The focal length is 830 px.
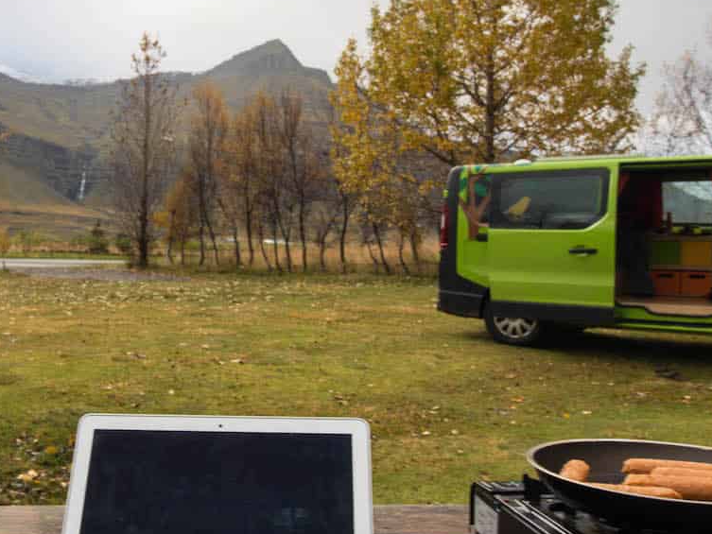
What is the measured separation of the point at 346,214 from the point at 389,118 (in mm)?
9828

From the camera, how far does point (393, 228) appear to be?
31.4m

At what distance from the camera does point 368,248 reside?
3760cm

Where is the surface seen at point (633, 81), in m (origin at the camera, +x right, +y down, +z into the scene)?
(7.17, -4.97, 24.01)

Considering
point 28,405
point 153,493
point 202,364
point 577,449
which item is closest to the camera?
point 153,493

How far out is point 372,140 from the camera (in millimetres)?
25364

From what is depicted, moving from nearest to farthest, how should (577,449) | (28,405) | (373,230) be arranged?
(577,449) → (28,405) → (373,230)

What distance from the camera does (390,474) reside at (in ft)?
16.5

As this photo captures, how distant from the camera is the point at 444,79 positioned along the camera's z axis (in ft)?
78.5

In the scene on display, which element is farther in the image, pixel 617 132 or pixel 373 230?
pixel 373 230

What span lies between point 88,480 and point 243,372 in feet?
21.8

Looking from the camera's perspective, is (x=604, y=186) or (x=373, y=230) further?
(x=373, y=230)

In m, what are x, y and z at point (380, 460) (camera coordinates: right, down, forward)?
(0.11, 1.21, 5.30)

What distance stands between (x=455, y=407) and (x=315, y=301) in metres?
9.95

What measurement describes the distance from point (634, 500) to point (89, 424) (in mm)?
894

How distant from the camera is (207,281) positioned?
24.8m

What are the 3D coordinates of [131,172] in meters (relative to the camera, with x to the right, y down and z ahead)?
(-9.12, -3.82, 32.41)

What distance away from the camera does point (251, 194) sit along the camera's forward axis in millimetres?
34780

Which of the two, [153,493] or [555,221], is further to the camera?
[555,221]

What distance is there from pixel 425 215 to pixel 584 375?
2135cm

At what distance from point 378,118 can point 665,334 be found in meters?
14.8

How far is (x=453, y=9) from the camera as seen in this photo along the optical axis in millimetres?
24028

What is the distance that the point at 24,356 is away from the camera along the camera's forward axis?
27.1ft
